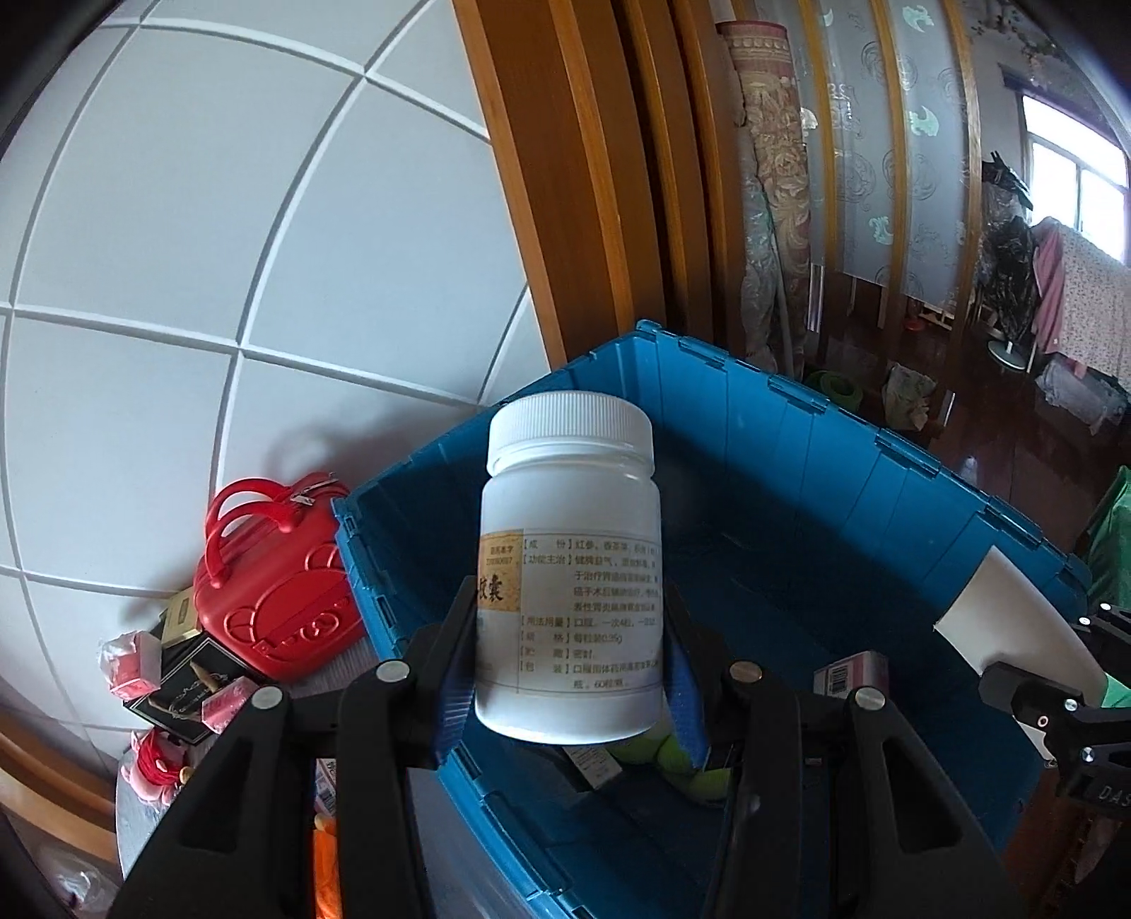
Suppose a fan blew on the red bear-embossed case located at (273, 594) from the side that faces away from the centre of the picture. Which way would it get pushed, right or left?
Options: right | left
right
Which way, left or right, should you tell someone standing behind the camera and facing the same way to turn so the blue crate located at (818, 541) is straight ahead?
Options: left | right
right
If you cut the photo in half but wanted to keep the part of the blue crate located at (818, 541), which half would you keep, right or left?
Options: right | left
right
